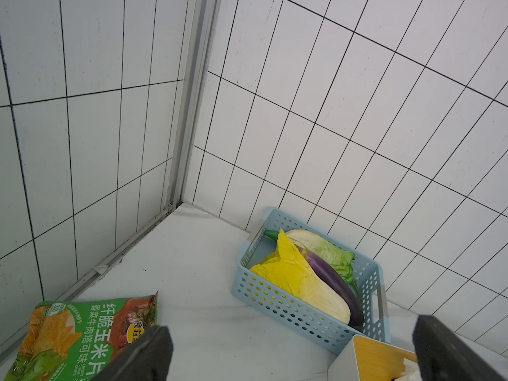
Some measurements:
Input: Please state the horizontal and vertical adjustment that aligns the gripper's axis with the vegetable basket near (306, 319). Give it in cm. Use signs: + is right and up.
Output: [4.8, -28.3]
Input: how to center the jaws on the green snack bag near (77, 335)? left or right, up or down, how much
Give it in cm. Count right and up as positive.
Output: [-24.7, -18.9]
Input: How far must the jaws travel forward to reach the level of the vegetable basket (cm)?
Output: 22.4
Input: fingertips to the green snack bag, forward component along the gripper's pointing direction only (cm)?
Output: 13.1
